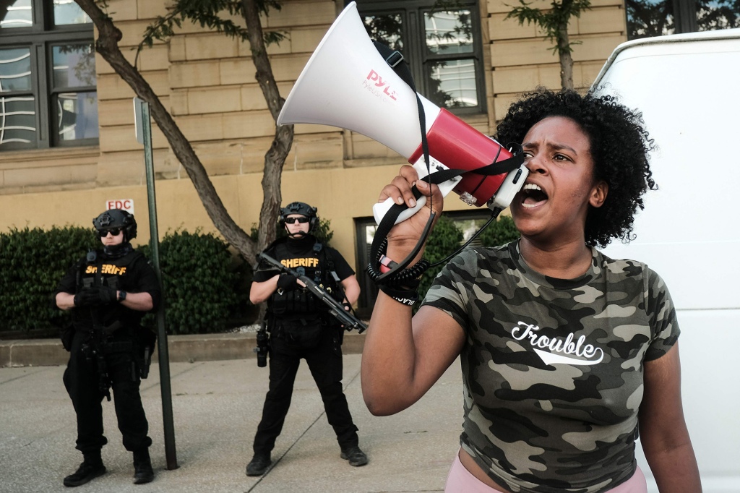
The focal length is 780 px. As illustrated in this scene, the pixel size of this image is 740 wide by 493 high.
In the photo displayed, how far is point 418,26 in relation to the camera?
12.1m

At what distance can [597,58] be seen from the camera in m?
11.4

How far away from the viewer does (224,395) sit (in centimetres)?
756

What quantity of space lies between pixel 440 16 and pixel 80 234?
6301mm

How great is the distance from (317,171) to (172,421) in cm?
640

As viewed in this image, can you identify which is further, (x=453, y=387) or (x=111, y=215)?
(x=453, y=387)

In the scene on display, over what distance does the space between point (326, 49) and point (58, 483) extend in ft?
14.5

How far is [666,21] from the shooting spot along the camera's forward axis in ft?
40.0

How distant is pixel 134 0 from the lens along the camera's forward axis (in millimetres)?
11945

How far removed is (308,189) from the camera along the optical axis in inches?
445

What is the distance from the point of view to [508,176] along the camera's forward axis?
1.85m

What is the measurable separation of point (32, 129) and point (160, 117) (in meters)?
4.29

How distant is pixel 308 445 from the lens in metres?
5.78

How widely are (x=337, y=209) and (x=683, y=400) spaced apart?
355 inches

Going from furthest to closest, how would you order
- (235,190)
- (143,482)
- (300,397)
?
(235,190) > (300,397) > (143,482)

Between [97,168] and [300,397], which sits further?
[97,168]

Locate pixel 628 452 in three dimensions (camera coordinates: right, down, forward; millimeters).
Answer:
(659, 526, 1977)

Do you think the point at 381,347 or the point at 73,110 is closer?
the point at 381,347

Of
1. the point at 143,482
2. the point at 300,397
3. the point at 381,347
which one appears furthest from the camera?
the point at 300,397

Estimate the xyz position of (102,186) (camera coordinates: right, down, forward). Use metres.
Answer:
(-4.06, -0.90, 11.76)

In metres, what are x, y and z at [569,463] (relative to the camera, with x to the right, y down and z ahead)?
(0.48, 0.52, 1.87)

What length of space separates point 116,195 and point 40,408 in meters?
4.89

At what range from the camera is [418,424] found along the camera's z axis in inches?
243
